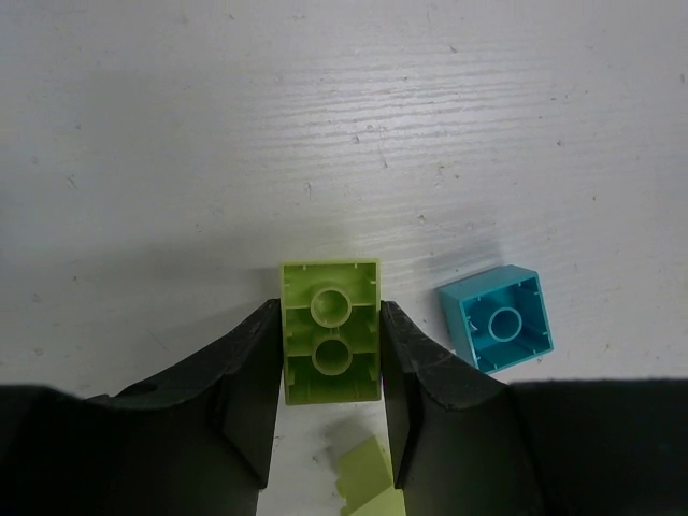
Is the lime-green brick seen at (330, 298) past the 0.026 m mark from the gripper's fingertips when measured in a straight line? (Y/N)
N
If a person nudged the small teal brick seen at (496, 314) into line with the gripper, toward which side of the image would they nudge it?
left
